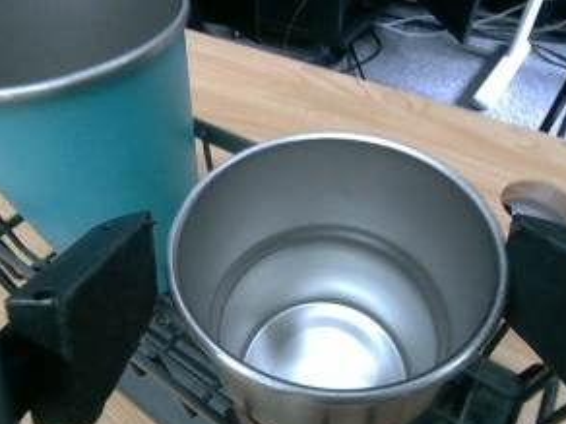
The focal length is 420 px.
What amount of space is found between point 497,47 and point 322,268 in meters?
1.890

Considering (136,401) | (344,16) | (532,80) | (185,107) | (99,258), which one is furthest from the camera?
(344,16)

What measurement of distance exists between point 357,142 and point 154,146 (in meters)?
0.061

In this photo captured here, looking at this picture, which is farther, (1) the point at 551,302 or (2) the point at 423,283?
(2) the point at 423,283

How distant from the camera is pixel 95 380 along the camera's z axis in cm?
6.7

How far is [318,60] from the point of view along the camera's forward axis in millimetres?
1650

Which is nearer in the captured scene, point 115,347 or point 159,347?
point 115,347

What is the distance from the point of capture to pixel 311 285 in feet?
0.488

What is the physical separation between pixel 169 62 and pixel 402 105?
28.5 cm

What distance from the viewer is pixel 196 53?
1.453 feet

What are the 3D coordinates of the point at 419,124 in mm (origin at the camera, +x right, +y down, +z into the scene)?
(112, -72, 346)

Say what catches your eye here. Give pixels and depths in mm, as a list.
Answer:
- steel cup (338, 275): 146 mm
- teal cup (59, 109): 101 mm

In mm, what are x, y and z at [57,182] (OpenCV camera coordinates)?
(-64, -8, 120)

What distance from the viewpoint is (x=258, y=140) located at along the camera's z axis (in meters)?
0.336

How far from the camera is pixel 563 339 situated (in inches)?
2.88

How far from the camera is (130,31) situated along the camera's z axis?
0.519 feet

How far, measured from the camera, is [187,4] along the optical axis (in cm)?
12.6

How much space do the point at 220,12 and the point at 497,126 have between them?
131.0 centimetres
